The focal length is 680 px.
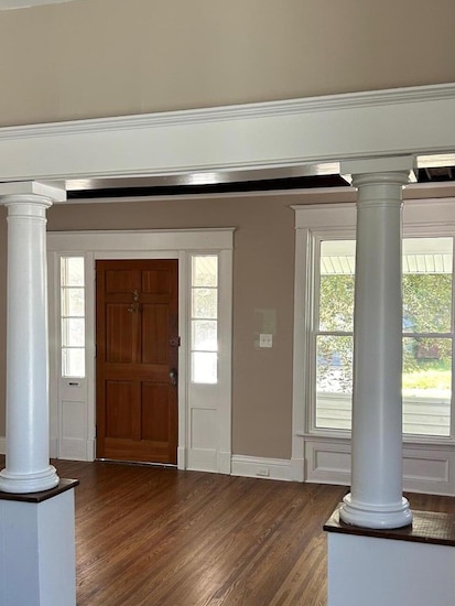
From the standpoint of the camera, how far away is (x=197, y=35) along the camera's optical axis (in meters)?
2.54

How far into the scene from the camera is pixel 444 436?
5.57 meters

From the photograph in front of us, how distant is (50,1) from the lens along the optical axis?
2.72 meters

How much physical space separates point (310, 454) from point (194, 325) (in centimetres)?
160

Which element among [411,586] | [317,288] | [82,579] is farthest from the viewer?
[317,288]

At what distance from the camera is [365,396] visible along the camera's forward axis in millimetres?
2350

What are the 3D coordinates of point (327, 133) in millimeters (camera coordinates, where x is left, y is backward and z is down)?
(-340, -2350, -570)

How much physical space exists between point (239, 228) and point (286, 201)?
1.63ft

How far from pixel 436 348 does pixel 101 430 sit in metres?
3.31

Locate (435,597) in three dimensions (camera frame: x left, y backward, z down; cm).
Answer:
(-69, -220, 97)

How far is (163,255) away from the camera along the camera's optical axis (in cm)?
650

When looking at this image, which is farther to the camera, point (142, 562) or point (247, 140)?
point (142, 562)

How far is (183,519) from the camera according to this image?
16.3 feet

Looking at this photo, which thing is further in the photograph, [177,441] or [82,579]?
[177,441]

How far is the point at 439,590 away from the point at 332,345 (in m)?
3.80

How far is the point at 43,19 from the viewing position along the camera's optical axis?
2759 mm

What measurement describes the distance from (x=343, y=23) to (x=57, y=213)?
4933mm

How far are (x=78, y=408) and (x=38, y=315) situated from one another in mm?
4166

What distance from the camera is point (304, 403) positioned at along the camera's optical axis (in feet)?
19.6

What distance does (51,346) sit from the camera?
22.5ft

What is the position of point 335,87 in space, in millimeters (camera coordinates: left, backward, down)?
(-367, -2366, -728)

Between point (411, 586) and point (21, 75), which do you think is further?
point (21, 75)

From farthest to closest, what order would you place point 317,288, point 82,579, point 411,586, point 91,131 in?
1. point 317,288
2. point 82,579
3. point 91,131
4. point 411,586
